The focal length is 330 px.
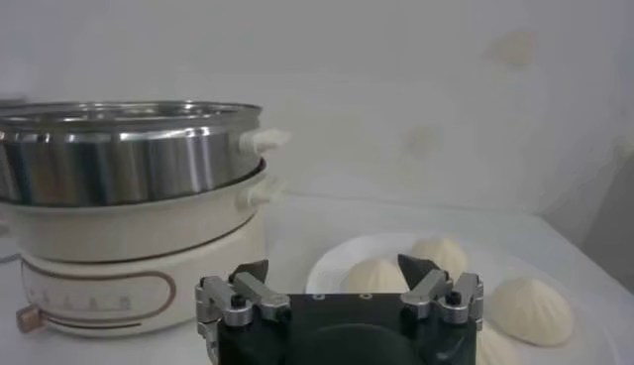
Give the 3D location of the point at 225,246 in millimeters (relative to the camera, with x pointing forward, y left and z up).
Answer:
(359, 103, -64)

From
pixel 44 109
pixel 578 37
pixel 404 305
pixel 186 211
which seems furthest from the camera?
pixel 578 37

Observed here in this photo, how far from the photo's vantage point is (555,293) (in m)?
0.345

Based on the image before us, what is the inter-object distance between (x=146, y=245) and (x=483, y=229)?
56.0cm

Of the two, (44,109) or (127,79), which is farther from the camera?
(127,79)

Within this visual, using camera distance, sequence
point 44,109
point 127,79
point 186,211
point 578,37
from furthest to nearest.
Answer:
point 127,79
point 578,37
point 44,109
point 186,211

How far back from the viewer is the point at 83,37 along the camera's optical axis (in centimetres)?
77.5

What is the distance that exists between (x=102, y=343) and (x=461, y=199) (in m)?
0.667

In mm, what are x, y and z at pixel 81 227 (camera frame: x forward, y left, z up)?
(284, 209, -34)

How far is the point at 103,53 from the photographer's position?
77.7cm

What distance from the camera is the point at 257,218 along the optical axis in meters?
0.419

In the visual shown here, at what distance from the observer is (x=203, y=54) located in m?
0.741

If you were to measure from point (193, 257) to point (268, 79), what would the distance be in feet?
1.663

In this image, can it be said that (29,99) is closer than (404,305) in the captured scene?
No

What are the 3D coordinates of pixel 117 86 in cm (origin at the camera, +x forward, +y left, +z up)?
(79.2, 49.4, 24.8)

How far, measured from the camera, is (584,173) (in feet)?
2.146

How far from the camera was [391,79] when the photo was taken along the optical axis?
26.31 inches

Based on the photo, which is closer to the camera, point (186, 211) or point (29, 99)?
point (186, 211)

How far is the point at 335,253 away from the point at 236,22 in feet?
1.832

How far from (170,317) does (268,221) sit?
0.301 m

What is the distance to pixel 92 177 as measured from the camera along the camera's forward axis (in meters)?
0.270

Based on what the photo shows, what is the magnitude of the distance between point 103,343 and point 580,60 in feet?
2.802

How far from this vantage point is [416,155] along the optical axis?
2.301 ft
